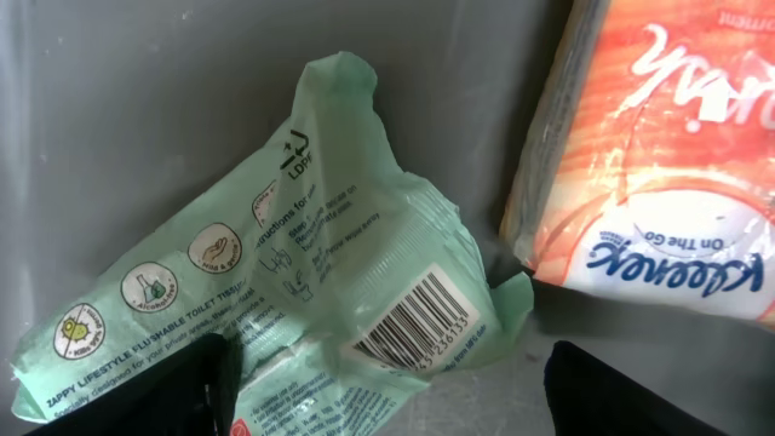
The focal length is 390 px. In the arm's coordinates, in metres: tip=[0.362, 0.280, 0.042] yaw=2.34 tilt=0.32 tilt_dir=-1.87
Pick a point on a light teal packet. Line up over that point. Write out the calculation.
Light teal packet: at (316, 262)
Going straight down, the gripper lands at: (385, 358)
Gap right in the image ~ -0.014 m
Gap up in the image ~ 0.026 m
Image right, in the arm's axes = (cos(yaw), sin(yaw)) = (cos(2.34), sin(2.34)) = (-0.696, 0.718)
Image up, in the arm's axes = (-sin(yaw), cos(yaw)) = (-0.718, -0.696)
Move = gap right * image right + gap up * image up = -0.014 * (-0.696, 0.718) + 0.026 * (-0.718, -0.696) = (-0.009, -0.028) m
New position = tip + move = (0.362, 0.280) + (-0.009, -0.028) = (0.353, 0.252) m
Length of the move = sqrt((-0.009)**2 + (-0.028)**2) = 0.029 m
Lined up to begin with (within 0.02 m)? 0.029 >= 0.02, so no
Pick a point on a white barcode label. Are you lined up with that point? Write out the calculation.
White barcode label: at (429, 320)
Going straight down, the gripper lands at: (385, 358)
Gap right in the image ~ 0.010 m
Gap up in the image ~ 0.014 m
Image right, in the arm's axes = (cos(yaw), sin(yaw)) = (cos(2.34), sin(2.34)) = (-0.696, 0.718)
Image up, in the arm's axes = (-sin(yaw), cos(yaw)) = (-0.718, -0.696)
Move = gap right * image right + gap up * image up = 0.010 * (-0.696, 0.718) + 0.014 * (-0.718, -0.696) = (-0.017, -0.003) m
New position = tip + move = (0.362, 0.280) + (-0.017, -0.003) = (0.345, 0.277) m
Length of the move = sqrt((-0.017)**2 + (-0.003)**2) = 0.017 m
Lined up (within 0.02 m)? 0.017 < 0.02, so yes
